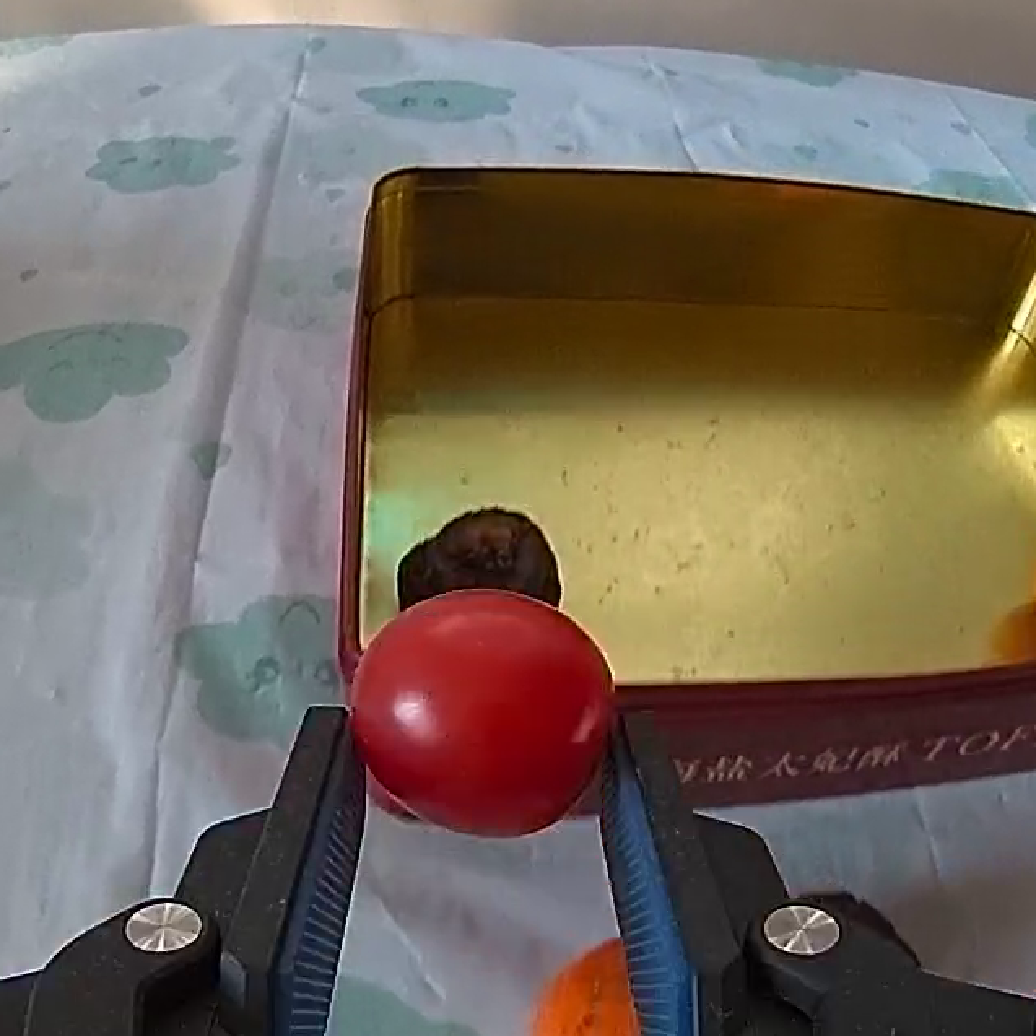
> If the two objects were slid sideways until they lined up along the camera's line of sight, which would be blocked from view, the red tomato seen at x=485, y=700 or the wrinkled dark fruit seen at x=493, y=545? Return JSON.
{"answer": "the wrinkled dark fruit"}
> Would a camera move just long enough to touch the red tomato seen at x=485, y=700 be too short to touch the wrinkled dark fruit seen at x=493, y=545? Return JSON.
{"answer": "yes"}
